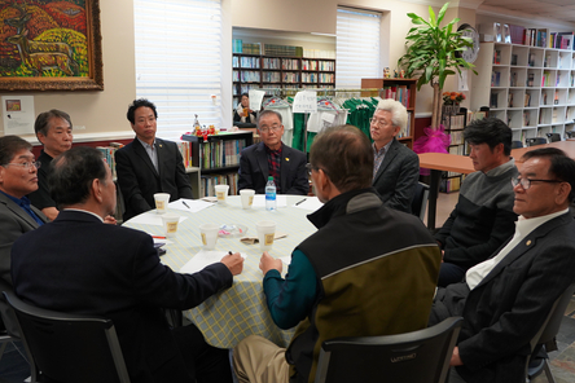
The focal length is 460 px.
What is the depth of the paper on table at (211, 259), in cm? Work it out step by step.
Opposite edges: (179, 270), (246, 253)
Actual size ≈ 30.6 cm
Apparent size = sqrt((246 - 179)^2 + (270 - 253)^2) = 69 px
Depth = focal length * actual size / apparent size = 460 * 30.6 / 69 = 204.0 cm
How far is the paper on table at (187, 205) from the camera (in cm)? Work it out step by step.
Opposite edges: (169, 202), (212, 205)
Actual size ≈ 28.8 cm
Apparent size = sqrt((212 - 169)^2 + (205 - 202)^2) = 43 px
Depth = focal length * actual size / apparent size = 460 * 28.8 / 43 = 308.1 cm
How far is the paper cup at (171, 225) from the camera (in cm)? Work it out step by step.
Opposite edges: (170, 213), (170, 238)
Actual size ≈ 12.7 cm
Apparent size = 238 - 213 = 25 px
Depth = focal length * actual size / apparent size = 460 * 12.7 / 25 = 233.7 cm
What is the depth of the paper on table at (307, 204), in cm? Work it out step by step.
Opposite edges: (296, 207), (316, 196)
Actual size ≈ 14.8 cm
Apparent size = sqrt((316 - 296)^2 + (207 - 196)^2) = 23 px
Depth = focal length * actual size / apparent size = 460 * 14.8 / 23 = 296.0 cm
